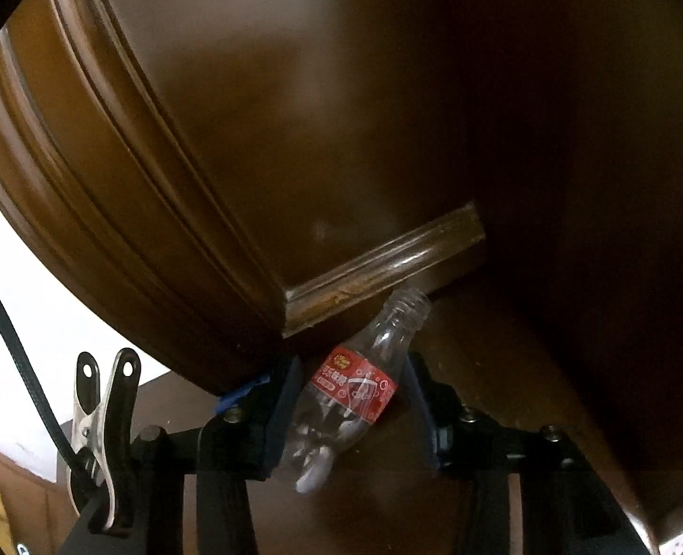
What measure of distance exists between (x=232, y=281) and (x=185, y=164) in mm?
50

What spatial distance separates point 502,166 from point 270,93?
90mm

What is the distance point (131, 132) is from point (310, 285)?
98 millimetres

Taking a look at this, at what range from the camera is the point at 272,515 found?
0.284 ft

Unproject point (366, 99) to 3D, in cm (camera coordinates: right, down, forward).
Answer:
(0.8, -6.5, 9.2)

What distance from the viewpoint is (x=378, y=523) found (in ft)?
0.250

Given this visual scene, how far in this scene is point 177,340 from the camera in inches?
4.44

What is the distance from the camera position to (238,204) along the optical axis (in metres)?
0.101

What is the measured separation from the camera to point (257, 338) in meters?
0.129

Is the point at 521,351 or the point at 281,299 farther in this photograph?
the point at 281,299

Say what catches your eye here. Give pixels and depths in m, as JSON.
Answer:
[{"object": "tall dark wooden panel", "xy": [353, 133], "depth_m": 0.100}]

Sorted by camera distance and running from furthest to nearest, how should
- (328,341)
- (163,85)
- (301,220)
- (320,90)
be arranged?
1. (328,341)
2. (301,220)
3. (320,90)
4. (163,85)

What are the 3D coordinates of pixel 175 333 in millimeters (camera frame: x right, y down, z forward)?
(-72, 24, 111)

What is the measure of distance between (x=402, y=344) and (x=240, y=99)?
0.108 m

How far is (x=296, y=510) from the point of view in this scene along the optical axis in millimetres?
87

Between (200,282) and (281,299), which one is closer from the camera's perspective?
(200,282)

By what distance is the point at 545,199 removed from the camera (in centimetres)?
8.1

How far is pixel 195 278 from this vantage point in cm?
10.4
